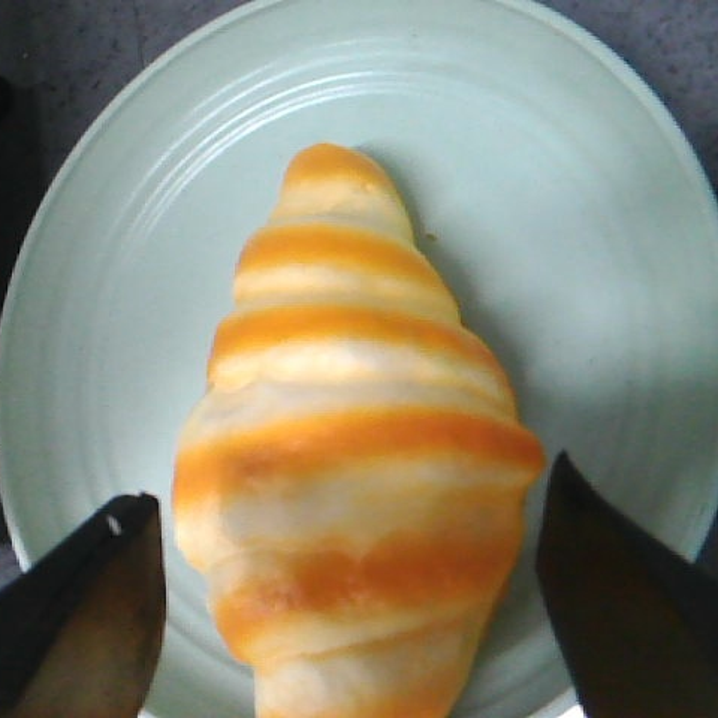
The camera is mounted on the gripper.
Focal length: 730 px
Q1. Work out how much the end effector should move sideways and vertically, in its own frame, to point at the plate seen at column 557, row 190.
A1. 0.052 m right, then 0.041 m up.

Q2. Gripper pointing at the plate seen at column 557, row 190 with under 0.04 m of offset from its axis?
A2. No.

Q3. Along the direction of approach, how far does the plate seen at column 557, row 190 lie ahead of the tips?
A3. 0.088 m.

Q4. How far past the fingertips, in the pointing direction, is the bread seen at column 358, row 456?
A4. 0.022 m.

